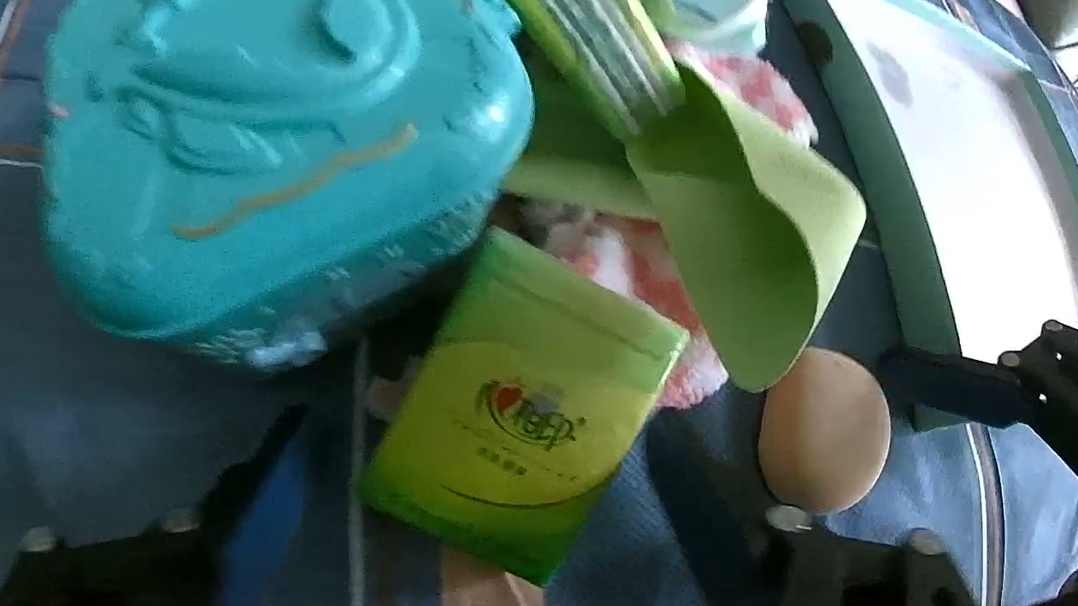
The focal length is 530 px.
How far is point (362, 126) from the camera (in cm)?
6.4
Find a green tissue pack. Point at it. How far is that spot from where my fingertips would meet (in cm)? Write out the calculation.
Where the fingertips would meet: pixel (477, 414), depth: about 13.1 cm
Green tissue pack: pixel (540, 381), depth: about 9.9 cm
Ahead = object depth - fingertip depth = 9.9 - 13.1 = -3.2 cm
Right of the fingertips: about 1.2 cm
Down from the fingertips: about -1.5 cm
Distance = sqrt(ahead^2 + right^2 + down^2) = sqrt((-3.2)^2 + 1.2^2 + (-1.5)^2) = 3.7 cm
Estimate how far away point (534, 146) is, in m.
0.121
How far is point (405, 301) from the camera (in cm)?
12.1
